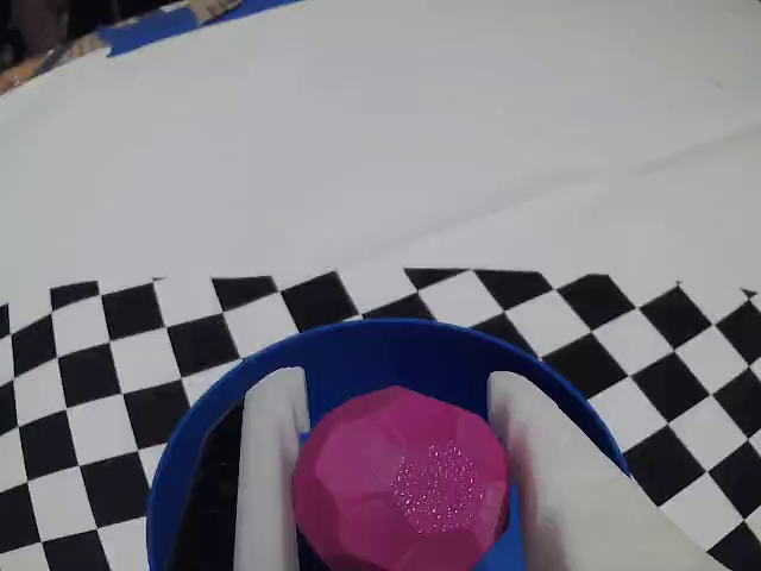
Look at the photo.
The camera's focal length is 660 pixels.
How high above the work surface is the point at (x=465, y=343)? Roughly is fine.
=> It's 4 centimetres up.
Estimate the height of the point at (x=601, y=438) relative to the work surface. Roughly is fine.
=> It's 4 centimetres up.
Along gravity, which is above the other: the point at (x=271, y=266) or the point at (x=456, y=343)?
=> It's the point at (x=456, y=343).
